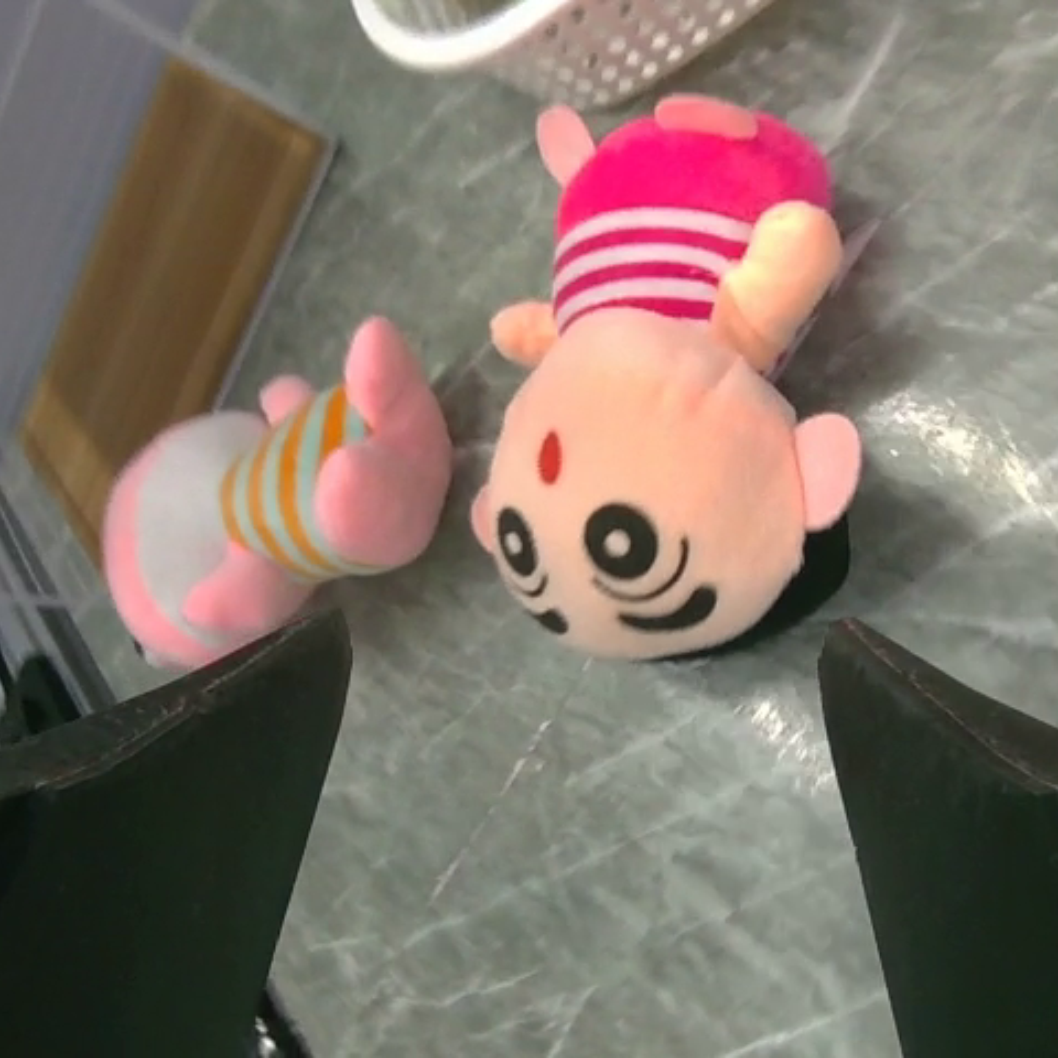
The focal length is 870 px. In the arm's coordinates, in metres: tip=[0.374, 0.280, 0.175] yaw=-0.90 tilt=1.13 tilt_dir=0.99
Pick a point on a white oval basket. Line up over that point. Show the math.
White oval basket: pixel (580, 54)
Spot straight below the gripper: (866, 647)
Gap right in the picture ≈ -0.073 m
Gap up in the picture ≈ 0.206 m
Picture right, in the arm's axes = (cos(yaw), sin(yaw)) = (cos(-0.90), sin(-0.90)) = (0.622, -0.783)
Picture up, in the arm's axes = (-sin(yaw), cos(yaw)) = (0.783, 0.622)
Move = gap right × picture right + gap up × picture up = -0.073 × (0.622, -0.783) + 0.206 × (0.783, 0.622) = (0.116, 0.185) m
New position = tip + move = (0.374, 0.280) + (0.116, 0.185) = (0.490, 0.465) m
Distance to move = √(0.116² + 0.185²) = 0.218 m
Lined up before moving (within 0.02 m)? 0.218 ≥ 0.02, so no
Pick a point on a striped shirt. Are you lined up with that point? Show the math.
Striped shirt: pixel (267, 486)
Spot straight below the gripper: (866, 647)
Gap right in the picture ≈ -0.210 m
Gap up in the picture ≈ 0.063 m
Picture right, in the arm's axes = (cos(yaw), sin(yaw)) = (cos(-0.90), sin(-0.90)) = (0.622, -0.783)
Picture up, in the arm's axes = (-sin(yaw), cos(yaw)) = (0.783, 0.622)
Move = gap right × picture right + gap up × picture up = -0.210 × (0.622, -0.783) + 0.063 × (0.783, 0.622) = (-0.081, 0.204) m
New position = tip + move = (0.374, 0.280) + (-0.081, 0.204) = (0.293, 0.484) m
Distance to move = √((-0.081)² + 0.204²) = 0.219 m
Lined up (within 0.02 m)? 0.219 ≥ 0.02, so no
